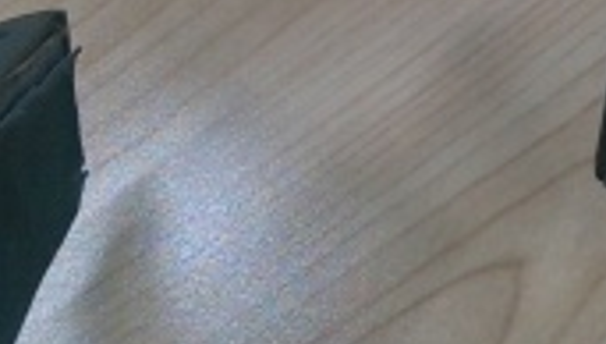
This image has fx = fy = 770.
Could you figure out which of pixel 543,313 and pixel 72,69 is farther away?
Pixel 543,313
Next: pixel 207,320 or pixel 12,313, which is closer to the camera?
Pixel 12,313
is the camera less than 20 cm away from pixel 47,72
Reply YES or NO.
YES
